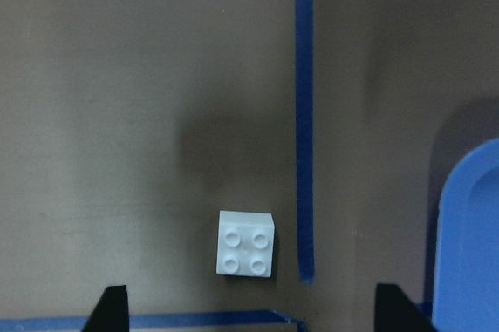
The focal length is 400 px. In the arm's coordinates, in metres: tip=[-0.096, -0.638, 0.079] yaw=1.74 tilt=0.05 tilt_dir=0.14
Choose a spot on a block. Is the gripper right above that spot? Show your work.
Block: at (246, 233)
Spot straight below the gripper: (243, 217)
Gap right in the picture ≈ 0.000 m
Gap up in the picture ≈ -0.009 m
Picture right, in the arm's axes = (cos(yaw), sin(yaw)) = (cos(1.74), sin(1.74)) = (-0.168, 0.986)
Picture up, in the arm's axes = (-sin(yaw), cos(yaw)) = (-0.986, -0.168)
Move = gap right × picture right + gap up × picture up = 0.000 × (-0.168, 0.986) + (-0.009) × (-0.986, -0.168) = (0.009, 0.002) m
Target = tip + move = (-0.096, -0.638) + (0.009, 0.002) = (-0.087, -0.636) m
Distance to move = √(0.009² + 0.002²) = 0.009 m
Lined up (within 0.02 m)? 0.009 < 0.02, so yes
